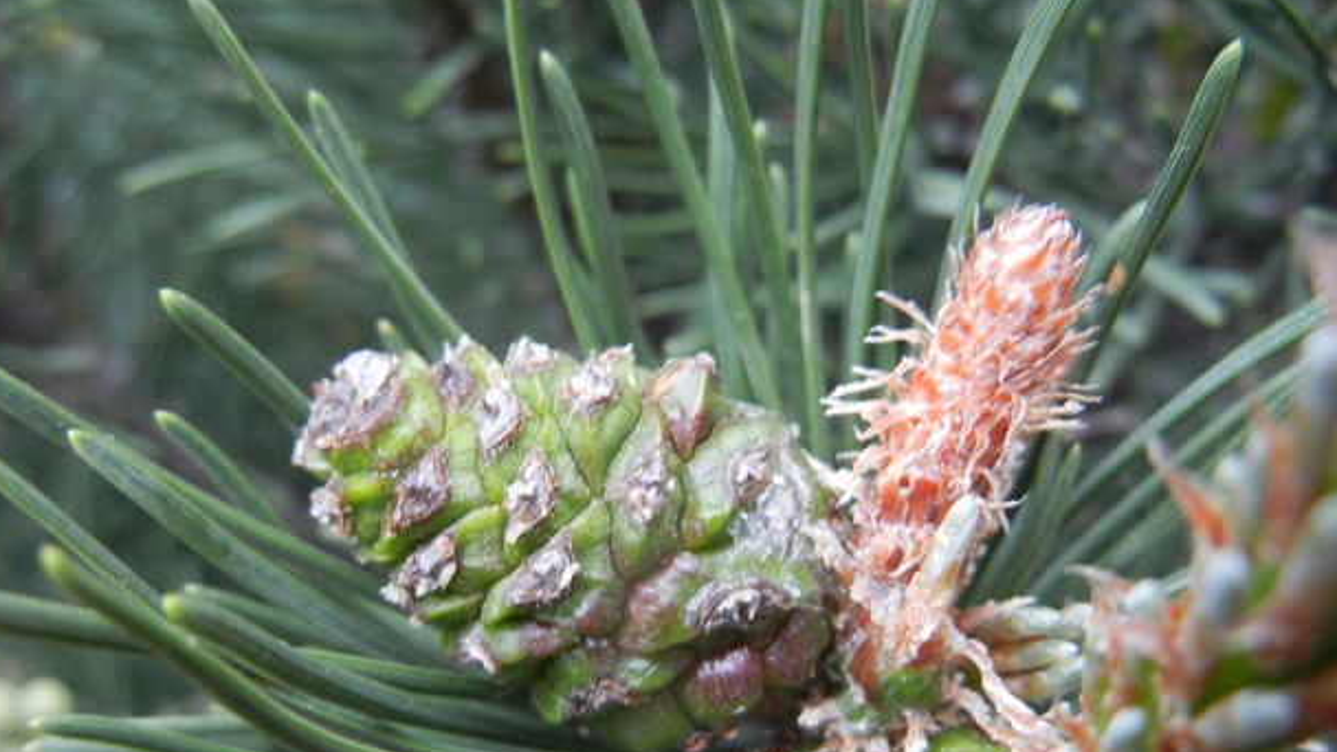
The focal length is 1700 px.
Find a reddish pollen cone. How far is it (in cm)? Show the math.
Location: (955, 434)
Opposite edges: (858, 676), (1047, 209)
Apparent span = sqrt((1047 - 858)**2 + (676 - 209)**2) = 504 px
Actual span ~ 2.6 cm
Distance = focal length * actual span / apparent span = 1700 * 2.6 / 504 = 8.8 cm
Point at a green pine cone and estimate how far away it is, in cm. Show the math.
Location: (586, 528)
Opposite edges: (313, 405), (827, 638)
Apparent span = sqrt((827 - 313)**2 + (638 - 405)**2) = 564 px
Actual span ~ 3.0 cm
Distance = focal length * actual span / apparent span = 1700 * 3.0 / 564 = 9.0 cm
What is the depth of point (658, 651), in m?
0.090
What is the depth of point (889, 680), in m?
0.090
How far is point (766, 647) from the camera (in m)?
0.092
